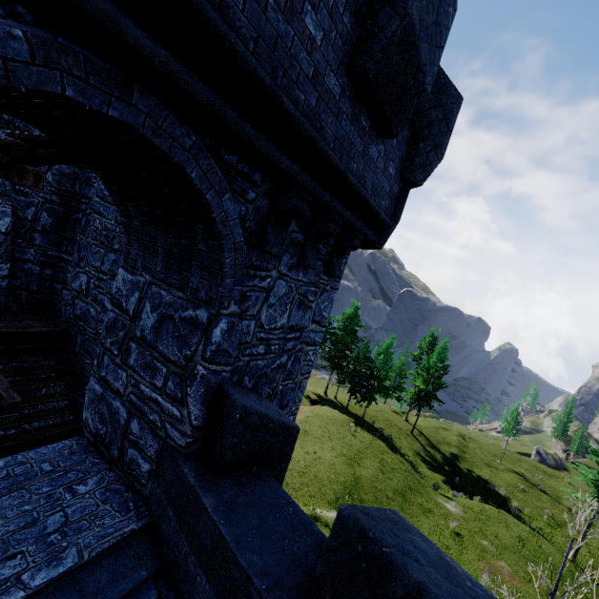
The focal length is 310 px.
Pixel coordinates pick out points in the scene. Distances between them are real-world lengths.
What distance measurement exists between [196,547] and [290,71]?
4620mm

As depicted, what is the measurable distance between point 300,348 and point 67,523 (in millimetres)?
3839

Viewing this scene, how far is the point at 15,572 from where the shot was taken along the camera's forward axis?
9.37ft

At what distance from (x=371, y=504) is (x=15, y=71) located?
25.1 meters

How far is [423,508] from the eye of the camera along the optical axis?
21885 millimetres

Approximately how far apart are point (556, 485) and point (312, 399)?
3177 centimetres

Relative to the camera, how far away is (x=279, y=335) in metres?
4.93

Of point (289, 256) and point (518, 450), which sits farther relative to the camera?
point (518, 450)

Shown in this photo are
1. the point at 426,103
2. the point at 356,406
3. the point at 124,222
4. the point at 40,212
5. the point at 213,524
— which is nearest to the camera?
the point at 213,524

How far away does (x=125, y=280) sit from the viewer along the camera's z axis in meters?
4.47

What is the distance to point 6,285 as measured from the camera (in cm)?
801

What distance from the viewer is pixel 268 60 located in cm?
249

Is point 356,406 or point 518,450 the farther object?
point 518,450

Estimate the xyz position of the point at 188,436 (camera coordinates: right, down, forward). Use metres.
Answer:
(-1.34, 1.65, 3.65)

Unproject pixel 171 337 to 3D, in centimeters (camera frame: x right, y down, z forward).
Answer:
(-164, 48, 389)

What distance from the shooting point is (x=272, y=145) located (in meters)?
2.93

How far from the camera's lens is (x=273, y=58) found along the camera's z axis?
2.52 metres

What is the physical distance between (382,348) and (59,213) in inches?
1289

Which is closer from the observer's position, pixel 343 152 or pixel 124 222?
pixel 343 152

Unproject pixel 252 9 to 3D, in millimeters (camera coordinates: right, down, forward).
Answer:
(-345, -2105, 2231)

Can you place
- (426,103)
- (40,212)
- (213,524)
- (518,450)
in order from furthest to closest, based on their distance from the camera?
1. (518,450)
2. (40,212)
3. (426,103)
4. (213,524)

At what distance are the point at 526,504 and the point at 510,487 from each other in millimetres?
2315

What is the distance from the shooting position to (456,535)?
2041cm
